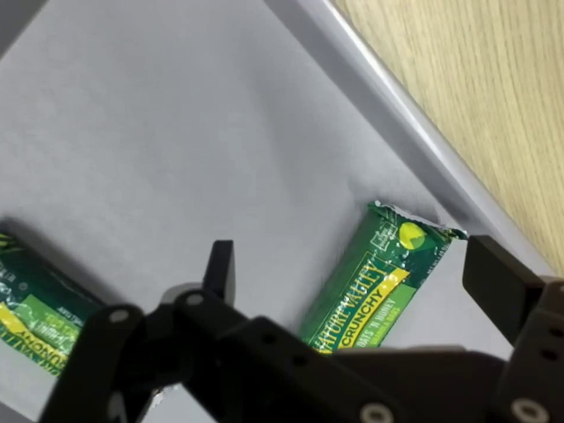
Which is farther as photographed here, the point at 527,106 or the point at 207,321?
the point at 527,106

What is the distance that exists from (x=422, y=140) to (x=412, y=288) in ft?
0.247

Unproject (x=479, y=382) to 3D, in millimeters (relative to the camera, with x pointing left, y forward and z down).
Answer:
(-39, 86, 34)

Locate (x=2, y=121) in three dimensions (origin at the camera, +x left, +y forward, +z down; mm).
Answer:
(132, 199, -42)

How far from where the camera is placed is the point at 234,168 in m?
0.217

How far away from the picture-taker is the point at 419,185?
9.04 inches

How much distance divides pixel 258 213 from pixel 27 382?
0.172 m

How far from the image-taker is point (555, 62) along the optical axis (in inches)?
8.54

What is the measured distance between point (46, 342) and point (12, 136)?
10.3 cm

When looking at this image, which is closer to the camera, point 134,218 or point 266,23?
point 266,23

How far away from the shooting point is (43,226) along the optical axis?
21.8 centimetres

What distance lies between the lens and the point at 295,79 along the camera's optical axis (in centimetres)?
20.5

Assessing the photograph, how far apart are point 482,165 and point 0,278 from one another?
0.249m

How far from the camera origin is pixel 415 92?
216 mm

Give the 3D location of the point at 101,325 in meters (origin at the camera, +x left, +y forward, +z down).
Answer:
(0.043, 0.101, 0.027)

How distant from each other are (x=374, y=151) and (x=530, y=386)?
0.157 meters

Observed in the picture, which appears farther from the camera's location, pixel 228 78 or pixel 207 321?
pixel 228 78

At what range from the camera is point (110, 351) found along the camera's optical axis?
0.302 feet

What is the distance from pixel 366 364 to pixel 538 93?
0.644 feet

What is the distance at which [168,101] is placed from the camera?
20.3cm

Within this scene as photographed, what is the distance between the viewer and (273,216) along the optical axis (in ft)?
0.748

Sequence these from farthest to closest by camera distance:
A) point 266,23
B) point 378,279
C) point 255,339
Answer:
point 378,279, point 266,23, point 255,339

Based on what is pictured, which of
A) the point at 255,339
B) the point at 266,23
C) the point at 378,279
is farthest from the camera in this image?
the point at 378,279
